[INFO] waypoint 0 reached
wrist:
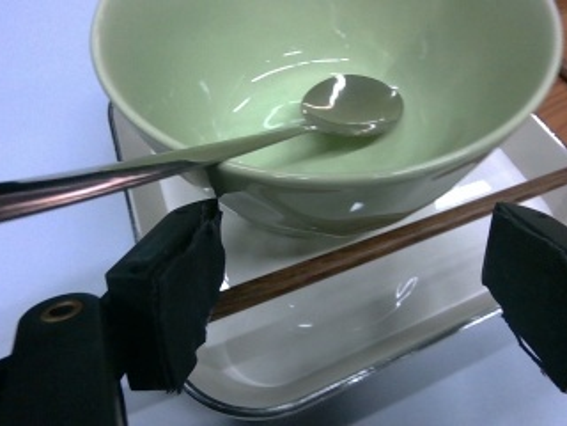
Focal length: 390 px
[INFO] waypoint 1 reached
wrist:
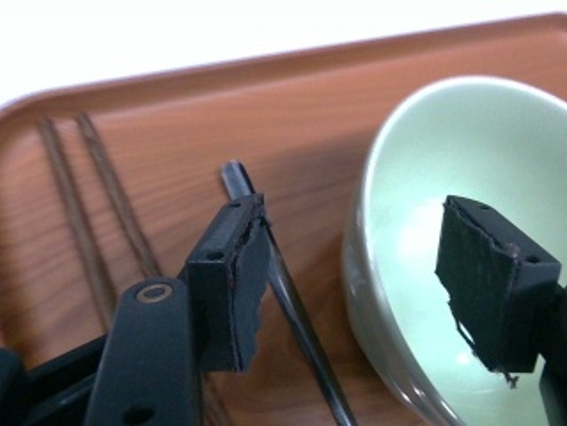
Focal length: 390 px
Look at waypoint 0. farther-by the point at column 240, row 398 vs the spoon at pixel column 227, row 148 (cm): 3.9
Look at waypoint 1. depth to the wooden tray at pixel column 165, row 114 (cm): 16.6
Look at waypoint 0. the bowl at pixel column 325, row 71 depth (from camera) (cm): 16.3
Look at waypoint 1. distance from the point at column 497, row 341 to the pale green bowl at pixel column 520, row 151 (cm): 9.6
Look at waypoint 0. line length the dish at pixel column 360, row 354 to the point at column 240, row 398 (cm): 3.8
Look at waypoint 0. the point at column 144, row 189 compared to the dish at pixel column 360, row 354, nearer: dish at pixel column 360, row 354
